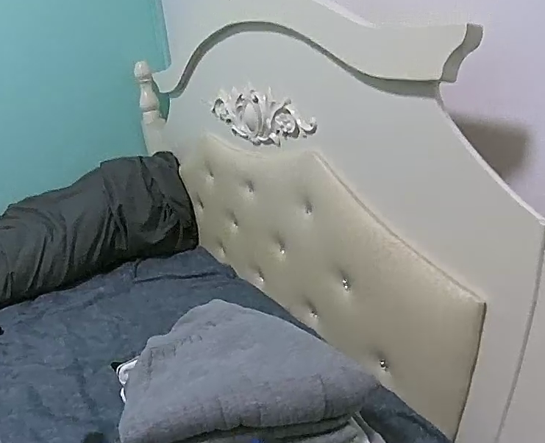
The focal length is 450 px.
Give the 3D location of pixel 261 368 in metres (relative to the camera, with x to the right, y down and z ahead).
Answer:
(-0.009, 0.148, 0.441)

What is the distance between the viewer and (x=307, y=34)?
2.058ft

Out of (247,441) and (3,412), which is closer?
(247,441)

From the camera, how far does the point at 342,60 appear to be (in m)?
0.600

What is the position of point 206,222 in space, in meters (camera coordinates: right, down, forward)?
(-0.170, 0.002, 1.160)

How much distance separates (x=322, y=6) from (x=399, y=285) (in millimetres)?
394

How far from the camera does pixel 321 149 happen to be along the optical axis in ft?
2.301

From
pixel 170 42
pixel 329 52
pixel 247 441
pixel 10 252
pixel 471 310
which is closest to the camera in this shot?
pixel 247 441

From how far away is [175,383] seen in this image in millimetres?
441

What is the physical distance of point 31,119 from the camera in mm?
1268

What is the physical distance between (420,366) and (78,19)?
137.8 centimetres

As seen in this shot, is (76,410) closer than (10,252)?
Yes

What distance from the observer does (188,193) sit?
1214mm

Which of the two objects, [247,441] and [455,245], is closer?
[247,441]

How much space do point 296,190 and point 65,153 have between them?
91.6 centimetres

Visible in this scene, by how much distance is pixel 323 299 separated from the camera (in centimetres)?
76.0

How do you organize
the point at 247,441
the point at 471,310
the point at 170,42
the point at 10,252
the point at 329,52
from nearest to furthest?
1. the point at 247,441
2. the point at 471,310
3. the point at 329,52
4. the point at 10,252
5. the point at 170,42

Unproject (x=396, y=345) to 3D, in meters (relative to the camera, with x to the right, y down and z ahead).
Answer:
(0.181, 0.167, 0.613)

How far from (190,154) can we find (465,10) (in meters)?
0.819

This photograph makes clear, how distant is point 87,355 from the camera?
82.7cm

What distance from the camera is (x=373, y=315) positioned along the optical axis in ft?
2.122

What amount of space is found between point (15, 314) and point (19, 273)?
11.5cm

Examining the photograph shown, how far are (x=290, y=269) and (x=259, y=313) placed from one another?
0.911 ft
